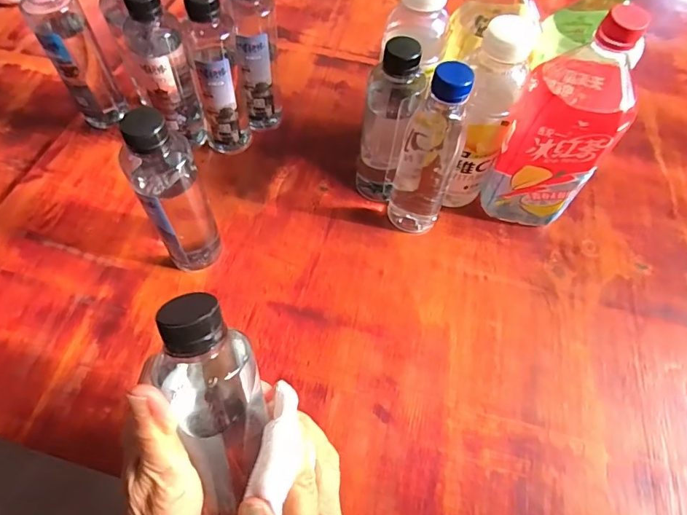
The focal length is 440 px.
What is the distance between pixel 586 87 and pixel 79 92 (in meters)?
0.54

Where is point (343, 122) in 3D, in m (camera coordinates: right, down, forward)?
(-0.001, -0.174, 0.574)

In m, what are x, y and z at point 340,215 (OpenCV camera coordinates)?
(-0.004, -0.047, 0.498)

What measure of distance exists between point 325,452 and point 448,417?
15.1 cm

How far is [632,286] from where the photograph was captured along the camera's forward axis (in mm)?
467

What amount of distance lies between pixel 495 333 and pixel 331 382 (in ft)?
0.54

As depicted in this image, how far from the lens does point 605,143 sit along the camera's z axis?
0.39 m

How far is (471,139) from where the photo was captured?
41.7 cm

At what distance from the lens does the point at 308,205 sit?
50.4 centimetres

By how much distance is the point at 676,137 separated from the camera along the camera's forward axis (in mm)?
581

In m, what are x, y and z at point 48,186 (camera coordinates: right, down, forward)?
(-0.336, -0.081, 0.496)

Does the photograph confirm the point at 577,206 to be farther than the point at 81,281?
Yes

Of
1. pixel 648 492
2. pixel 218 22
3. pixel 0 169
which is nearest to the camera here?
pixel 648 492

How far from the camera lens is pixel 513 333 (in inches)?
17.05

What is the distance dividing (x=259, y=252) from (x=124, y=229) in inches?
5.90

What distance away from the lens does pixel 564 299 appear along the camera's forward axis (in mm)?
457

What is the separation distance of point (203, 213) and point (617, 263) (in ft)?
1.41

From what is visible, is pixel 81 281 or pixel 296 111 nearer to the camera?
pixel 81 281

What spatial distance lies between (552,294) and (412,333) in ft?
0.51

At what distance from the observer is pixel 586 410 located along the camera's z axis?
15.81 inches

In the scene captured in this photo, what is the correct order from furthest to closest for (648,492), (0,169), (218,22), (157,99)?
(0,169) → (157,99) → (218,22) → (648,492)

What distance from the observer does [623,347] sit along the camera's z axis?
433 mm

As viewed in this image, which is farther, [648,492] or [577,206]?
[577,206]
